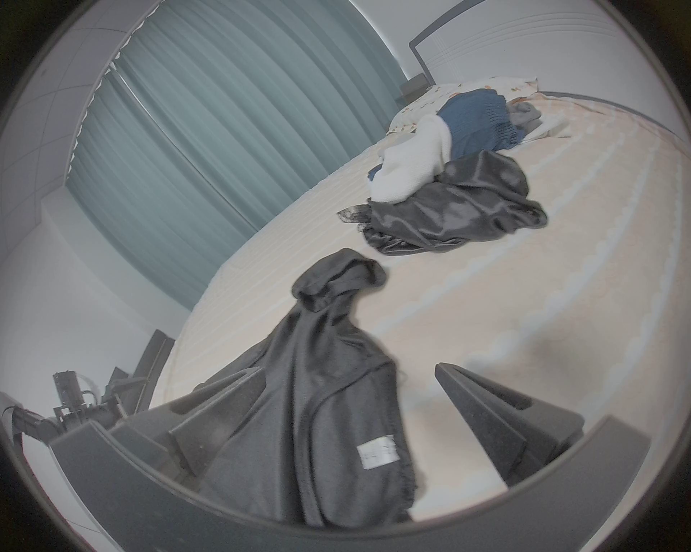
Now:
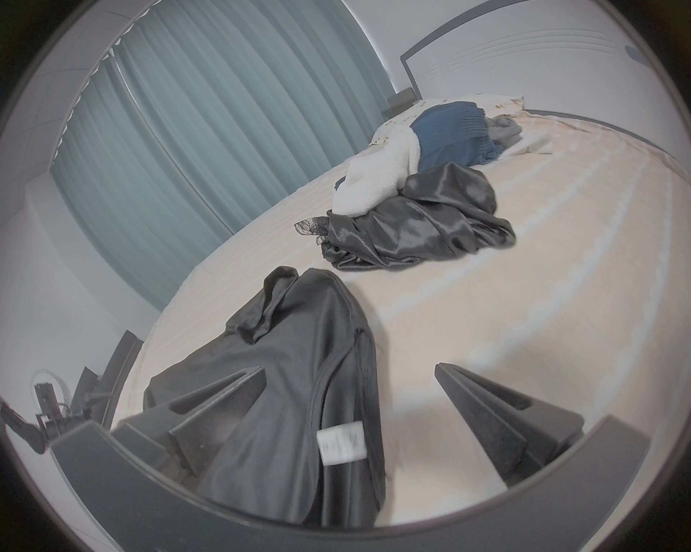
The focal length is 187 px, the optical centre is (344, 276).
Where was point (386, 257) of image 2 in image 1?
[432, 239]
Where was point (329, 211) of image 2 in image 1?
[369, 199]
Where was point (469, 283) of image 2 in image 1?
[510, 259]
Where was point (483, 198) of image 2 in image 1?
[516, 182]
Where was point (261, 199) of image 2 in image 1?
[281, 194]
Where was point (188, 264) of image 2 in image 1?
[214, 263]
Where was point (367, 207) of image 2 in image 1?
[407, 194]
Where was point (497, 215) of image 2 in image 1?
[529, 197]
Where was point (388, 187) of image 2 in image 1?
[426, 174]
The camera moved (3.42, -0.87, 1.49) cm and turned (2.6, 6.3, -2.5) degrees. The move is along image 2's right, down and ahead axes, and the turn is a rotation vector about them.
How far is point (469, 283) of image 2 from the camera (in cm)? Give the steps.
Match in image 1: (510, 259)
Lens distortion: too large to triangulate
Estimated depth: about 14.5 cm
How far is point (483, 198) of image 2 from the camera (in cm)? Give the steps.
Match in image 1: (516, 182)
Lens distortion: too large to triangulate
Estimated depth: about 14.8 cm
